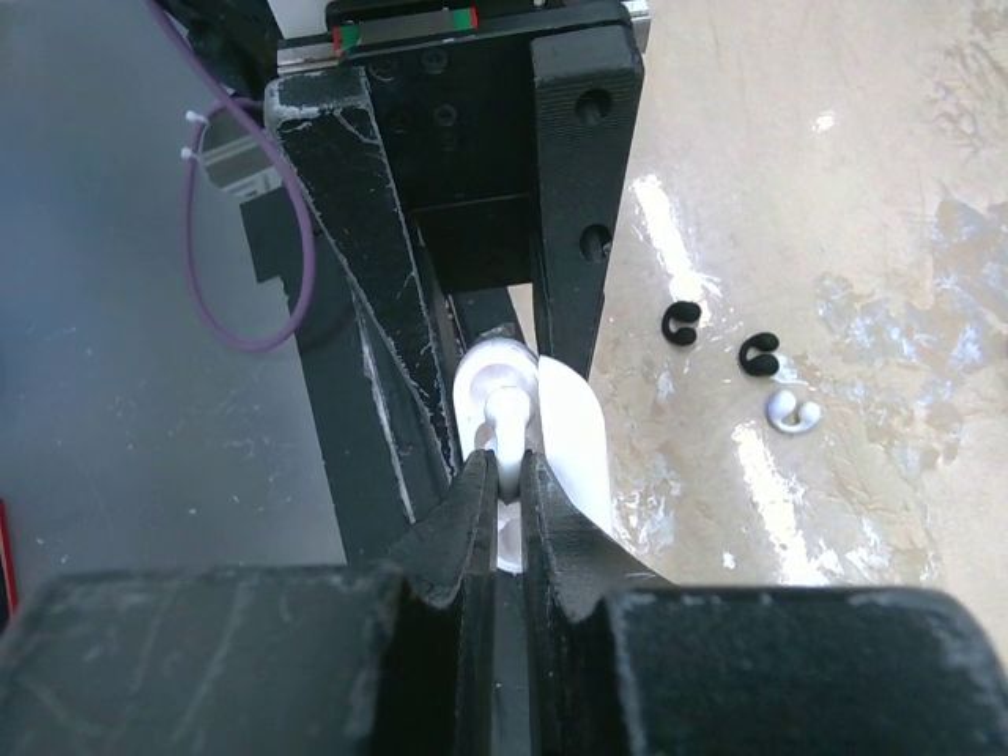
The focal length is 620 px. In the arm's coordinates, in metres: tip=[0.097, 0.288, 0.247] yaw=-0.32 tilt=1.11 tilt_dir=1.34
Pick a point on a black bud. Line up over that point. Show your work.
Black bud: at (679, 323)
Where the gripper would land: (588, 500)
Error right in the image ~ 0.059 m
Error up in the image ~ 0.107 m
Image right, in the arm's axes = (cos(yaw), sin(yaw)) = (cos(-0.32), sin(-0.32)) = (0.949, -0.315)
Image up, in the arm's axes = (-sin(yaw), cos(yaw)) = (0.315, 0.949)
Move = error right * image right + error up * image up = 0.059 * (0.949, -0.315) + 0.107 * (0.315, 0.949) = (0.090, 0.083) m
Goal = tip + move = (0.097, 0.288) + (0.090, 0.083) = (0.187, 0.371) m
Length of the move = sqrt(0.090**2 + 0.083**2) = 0.122 m
Lined up to begin with (within 0.02 m)? 0.122 >= 0.02, so no
